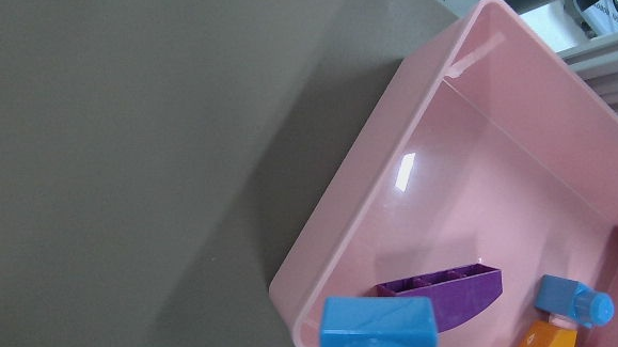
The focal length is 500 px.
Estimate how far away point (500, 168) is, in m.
0.436
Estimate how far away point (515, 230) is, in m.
0.443
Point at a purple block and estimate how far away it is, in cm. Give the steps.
Pixel: (461, 292)
Opposite edges: (436, 272), (448, 329)
Apparent size = sqrt((448 - 436)**2 + (329 - 272)**2) = 58 px
True size ~ 4.8 cm
Depth = focal length * true size / apparent size = 500 * 4.8 / 58 = 41.4 cm
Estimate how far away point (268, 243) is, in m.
0.359
